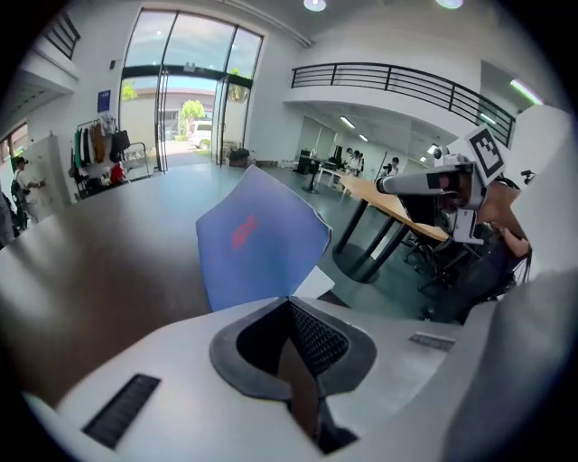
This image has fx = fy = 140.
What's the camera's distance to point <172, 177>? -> Roughly 2.4 meters
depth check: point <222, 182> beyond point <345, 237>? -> Yes
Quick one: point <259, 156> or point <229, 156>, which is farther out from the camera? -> Point <259, 156>
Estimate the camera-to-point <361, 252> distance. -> Roughly 1.9 meters
